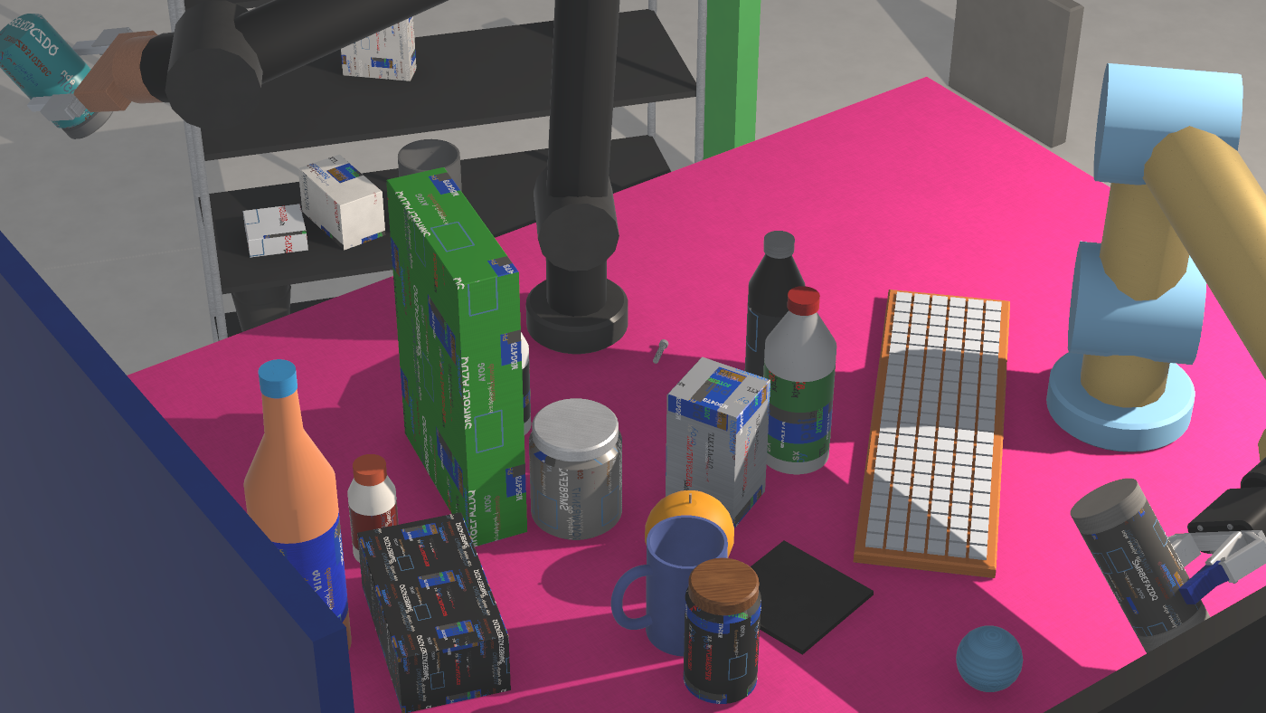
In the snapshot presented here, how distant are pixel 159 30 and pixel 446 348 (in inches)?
101.36

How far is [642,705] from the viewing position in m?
1.89

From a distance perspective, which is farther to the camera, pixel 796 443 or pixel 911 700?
pixel 796 443

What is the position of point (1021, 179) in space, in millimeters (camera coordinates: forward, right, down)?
(2583, 454, -207)

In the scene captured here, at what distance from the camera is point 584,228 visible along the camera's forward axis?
2217mm

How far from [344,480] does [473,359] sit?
27.2cm

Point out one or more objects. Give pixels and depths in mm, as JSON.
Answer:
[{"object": "jar", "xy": [46, 68], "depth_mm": 2077}]

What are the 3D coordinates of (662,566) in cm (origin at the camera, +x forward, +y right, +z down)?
(188.9, 2.5, 18.0)

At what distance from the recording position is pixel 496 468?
201.4 centimetres

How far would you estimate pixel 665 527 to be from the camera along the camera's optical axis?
1.93 metres

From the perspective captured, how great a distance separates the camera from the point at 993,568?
2017mm

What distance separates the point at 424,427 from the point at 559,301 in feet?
0.82

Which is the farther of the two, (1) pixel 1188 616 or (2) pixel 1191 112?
(2) pixel 1191 112

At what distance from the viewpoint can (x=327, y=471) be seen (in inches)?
72.22

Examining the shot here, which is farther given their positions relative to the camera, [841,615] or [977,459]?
[977,459]

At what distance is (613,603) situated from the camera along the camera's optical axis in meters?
1.91

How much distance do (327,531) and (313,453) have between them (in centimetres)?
7.2

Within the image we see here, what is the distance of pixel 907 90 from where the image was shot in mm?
2751
